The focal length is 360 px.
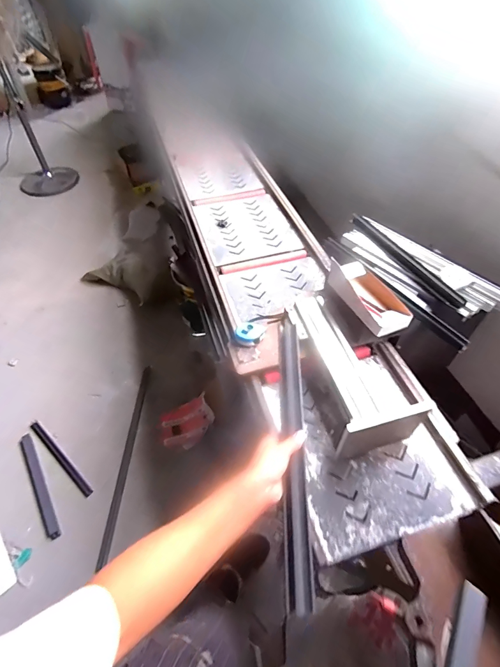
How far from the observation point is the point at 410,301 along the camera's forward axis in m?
0.951

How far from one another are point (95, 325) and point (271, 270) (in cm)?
116.6

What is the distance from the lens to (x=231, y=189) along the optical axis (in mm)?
1528

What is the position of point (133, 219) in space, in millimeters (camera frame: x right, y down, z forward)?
(-768, -755, 2385)

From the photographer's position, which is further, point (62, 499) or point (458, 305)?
point (62, 499)

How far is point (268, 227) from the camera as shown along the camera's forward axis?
1340mm

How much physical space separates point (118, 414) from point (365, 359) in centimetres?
114.4

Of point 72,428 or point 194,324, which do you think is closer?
point 72,428

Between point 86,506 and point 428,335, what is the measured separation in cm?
151.1

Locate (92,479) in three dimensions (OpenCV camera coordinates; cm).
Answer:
(-62.5, 57.7, 143.0)

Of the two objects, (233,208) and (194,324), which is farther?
(194,324)

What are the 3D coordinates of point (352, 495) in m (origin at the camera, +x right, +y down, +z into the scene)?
(0.214, 0.338, 0.752)

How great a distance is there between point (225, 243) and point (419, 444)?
2.864 feet

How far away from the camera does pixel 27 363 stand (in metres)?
1.812

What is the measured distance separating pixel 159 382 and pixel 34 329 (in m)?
0.793

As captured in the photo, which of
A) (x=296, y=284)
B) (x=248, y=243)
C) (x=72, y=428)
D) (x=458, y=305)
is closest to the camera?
(x=458, y=305)

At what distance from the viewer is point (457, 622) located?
54.2cm

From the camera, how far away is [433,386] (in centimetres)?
152.6

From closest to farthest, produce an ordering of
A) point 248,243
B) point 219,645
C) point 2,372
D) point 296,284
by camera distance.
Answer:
point 219,645 < point 296,284 < point 248,243 < point 2,372

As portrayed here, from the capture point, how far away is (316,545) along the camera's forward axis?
0.670 m

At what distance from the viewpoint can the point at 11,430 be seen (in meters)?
1.603

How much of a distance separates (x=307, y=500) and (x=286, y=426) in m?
0.267

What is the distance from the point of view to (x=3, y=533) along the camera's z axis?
4.337ft
